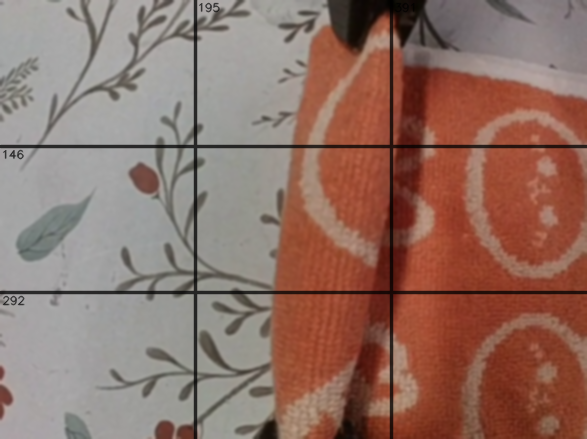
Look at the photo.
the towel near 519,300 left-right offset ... Right 2.3 in
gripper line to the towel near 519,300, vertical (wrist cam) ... Up 1.0 in
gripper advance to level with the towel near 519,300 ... 0.8 in
